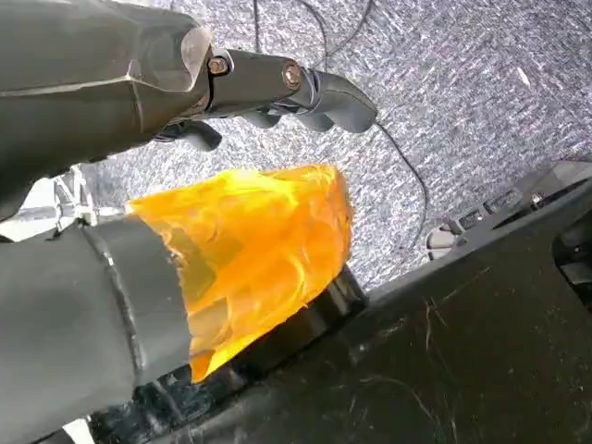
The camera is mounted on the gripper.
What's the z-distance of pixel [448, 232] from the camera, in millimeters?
613 mm or so.

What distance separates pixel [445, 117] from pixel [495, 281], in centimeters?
Roughly 53.6 cm.

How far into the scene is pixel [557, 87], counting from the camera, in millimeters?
Maybe 518 mm.

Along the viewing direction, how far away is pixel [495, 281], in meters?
Close to 0.126 m.

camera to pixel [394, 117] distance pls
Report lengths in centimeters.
It's roughly 65.4 cm from the lens.

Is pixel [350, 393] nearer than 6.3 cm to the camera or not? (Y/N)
N.

